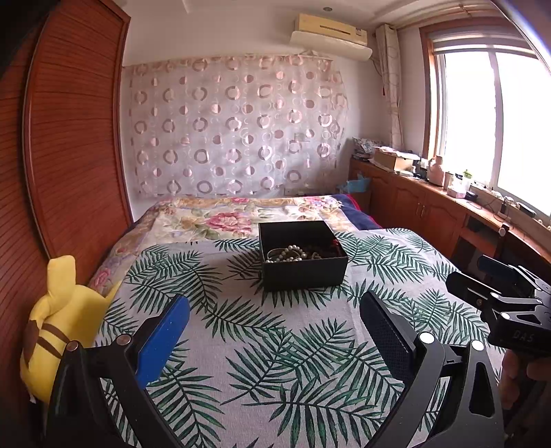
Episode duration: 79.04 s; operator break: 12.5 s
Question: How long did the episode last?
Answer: 79.04 s

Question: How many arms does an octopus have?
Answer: An octopus has eight arms.

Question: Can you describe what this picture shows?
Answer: A bedroom with a leaf-patterned bed cover, an open black box on the bed, a yellow plush toy at the left, wooden furniture, a bright window and robot gripper arms in the foreground.

Question: Which is nearer in depth, pixel column 211, row 388 or the floral blanket at column 241, row 215?
Answer: pixel column 211, row 388

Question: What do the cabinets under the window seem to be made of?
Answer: They seem to be made of reddish-brown wood.

Question: From where the camera stands, is pixel column 203, row 67 or pixel column 308, row 190 closer?
Answer: pixel column 203, row 67

Question: camera distance: pixel column 269, row 144 less than the palm-leaf bedspread at column 276, row 345?
Answer: nope

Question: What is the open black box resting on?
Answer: The black box is resting on the bed, on top of the leaf-patterned cover.

Question: Let me know the depth of pixel column 364, row 264. I need it in meters. Round it. Leave out the unit.
Answer: 0.4

